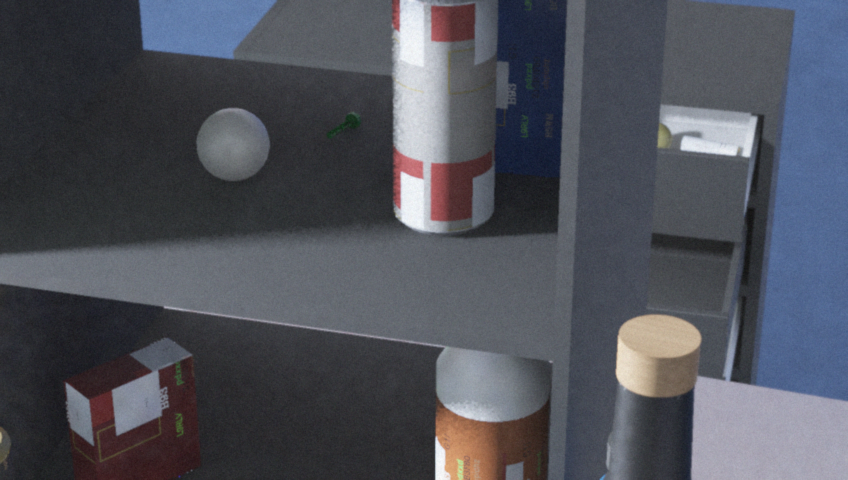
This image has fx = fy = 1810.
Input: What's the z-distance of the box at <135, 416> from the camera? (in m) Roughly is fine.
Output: 1.04
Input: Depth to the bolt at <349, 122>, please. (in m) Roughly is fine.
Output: 1.05
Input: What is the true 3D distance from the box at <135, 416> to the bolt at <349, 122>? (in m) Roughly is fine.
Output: 0.21
